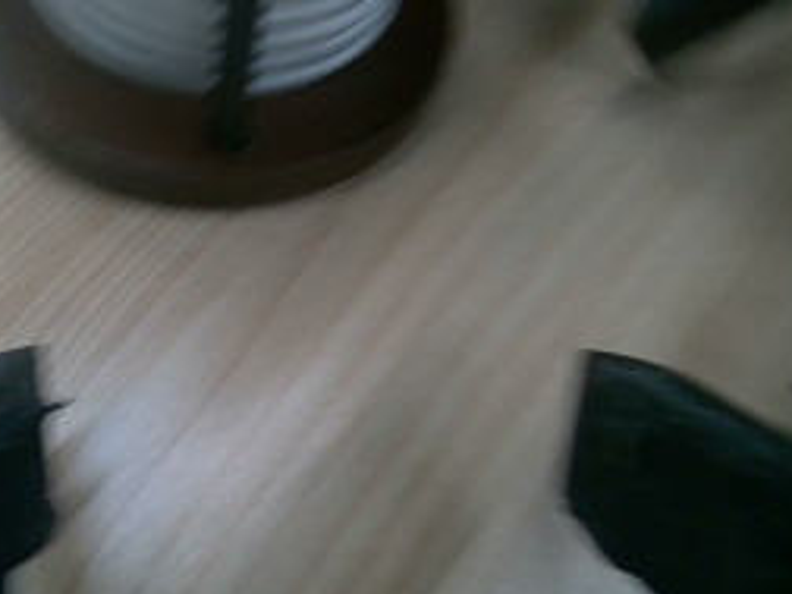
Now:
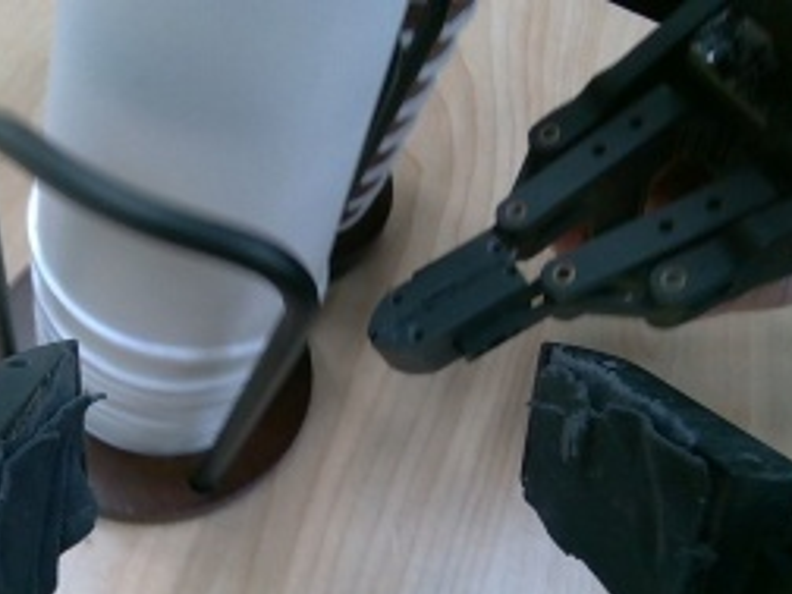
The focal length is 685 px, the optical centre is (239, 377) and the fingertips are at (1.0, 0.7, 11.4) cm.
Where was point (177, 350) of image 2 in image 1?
out of view
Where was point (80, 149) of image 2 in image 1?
out of view
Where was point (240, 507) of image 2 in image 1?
[286, 213]
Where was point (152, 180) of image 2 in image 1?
out of view
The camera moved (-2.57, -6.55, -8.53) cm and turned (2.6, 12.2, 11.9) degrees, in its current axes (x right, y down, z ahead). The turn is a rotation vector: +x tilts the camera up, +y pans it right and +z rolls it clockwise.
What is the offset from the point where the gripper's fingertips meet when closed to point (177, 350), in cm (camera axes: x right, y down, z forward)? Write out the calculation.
Match in image 1: out of view, so can't triangulate
Depth by eye ≈ 16.0 cm
Right of the camera = (x - centre x) × depth / focal length = (177 - 239) × 16.0 / 685 = -1.4 cm
Down from the camera = (y - centre y) × depth / focal length = (350 - 377) × 16.0 / 685 = -0.6 cm
Offset = (right, down, depth) - fingertips = (-1.4, -0.6, 16.0) - (1.0, 0.7, 11.4) = (-2.4, -1.3, 4.6) cm
Between the fingers? no
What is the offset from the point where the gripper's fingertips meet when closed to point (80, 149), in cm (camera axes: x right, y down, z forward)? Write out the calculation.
Match in image 1: out of view, so can't triangulate
Depth by eye ≈ 12.5 cm
Right of the camera = (x - centre x) × depth / focal length = (80 - 239) × 12.5 / 685 = -2.9 cm
Down from the camera = (y - centre y) × depth / focal length = (149 - 377) × 12.5 / 685 = -4.2 cm
Offset = (right, down, depth) - fingertips = (-2.9, -4.2, 12.5) - (1.0, 0.7, 11.4) = (-3.9, -4.9, 1.1) cm
Between the fingers? no
